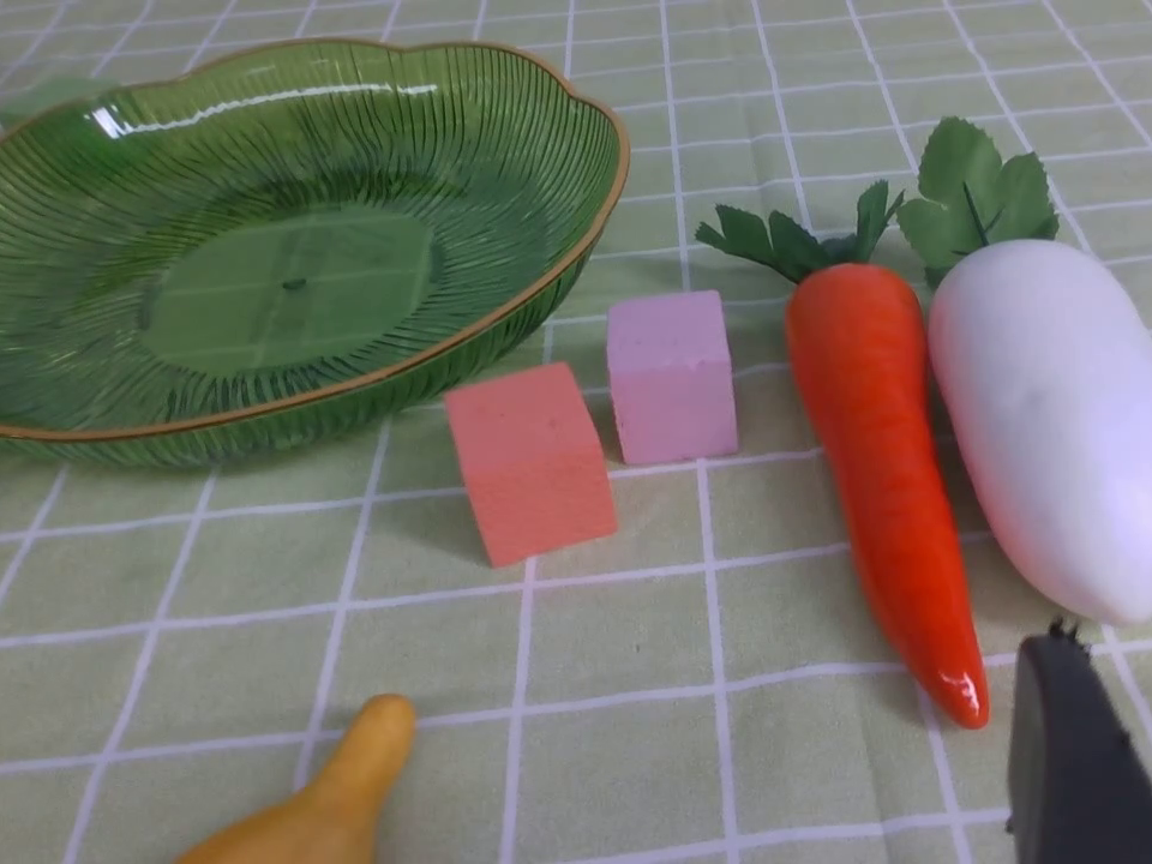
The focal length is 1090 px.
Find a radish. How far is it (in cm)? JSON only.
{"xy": [1065, 420], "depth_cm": 27.5}
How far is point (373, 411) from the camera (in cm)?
32.8
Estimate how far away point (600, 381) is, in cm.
37.3
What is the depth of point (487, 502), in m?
0.29
